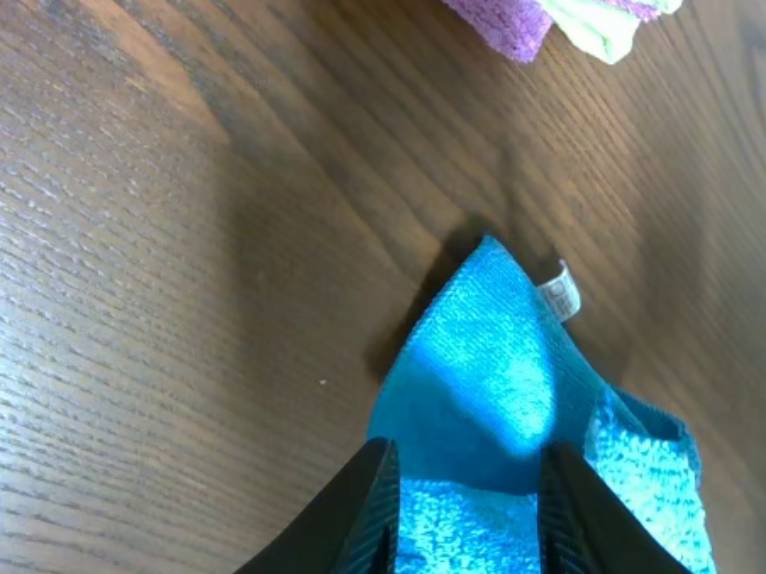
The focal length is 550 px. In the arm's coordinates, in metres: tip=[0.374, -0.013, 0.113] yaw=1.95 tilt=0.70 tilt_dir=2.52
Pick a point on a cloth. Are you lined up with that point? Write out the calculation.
Cloth: at (495, 390)
Spot straight below the gripper: (259, 335)
Gap right in the image ≈ 0.077 m
Gap up in the image ≈ -0.024 m
Image right, in the arm's axes = (cos(yaw), sin(yaw)) = (cos(1.95), sin(1.95)) = (-0.370, 0.929)
Image up, in the arm's axes = (-sin(yaw), cos(yaw)) = (-0.929, -0.370)
Move = gap right * image right + gap up * image up = 0.077 * (-0.370, 0.929) + (-0.024) * (-0.929, -0.370) = (-0.006, 0.080) m
New position = tip + move = (0.374, -0.013) + (-0.006, 0.080) = (0.368, 0.067) m
Distance to move = sqrt((-0.006)^2 + 0.080^2) = 0.080 m
Lined up (within 0.02 m)? 0.080 >= 0.02, so no
